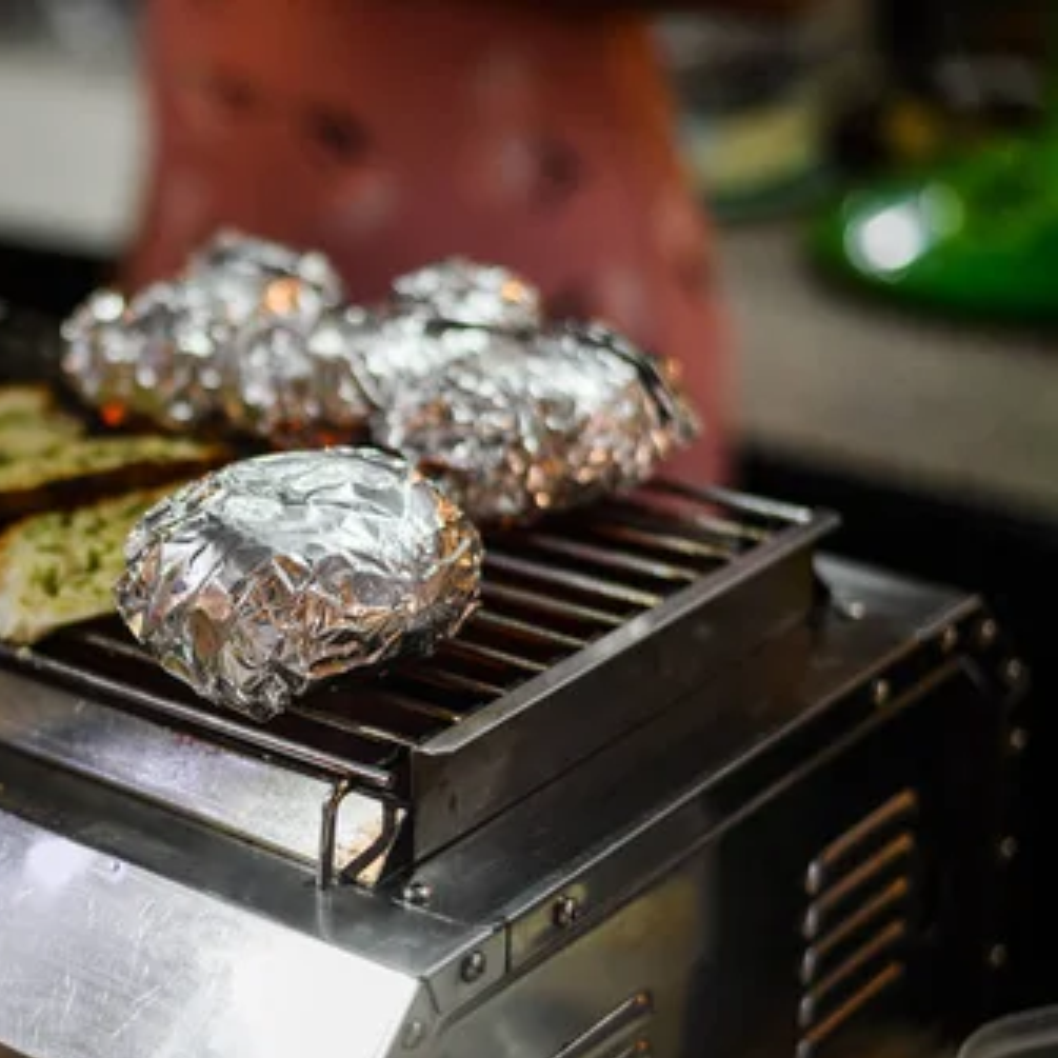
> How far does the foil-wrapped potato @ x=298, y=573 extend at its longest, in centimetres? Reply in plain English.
The length of the foil-wrapped potato @ x=298, y=573 is about 9.6 centimeters.
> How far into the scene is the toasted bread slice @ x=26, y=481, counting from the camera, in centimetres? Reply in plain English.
The toasted bread slice @ x=26, y=481 lies at roughly 104.8 centimeters from the camera.
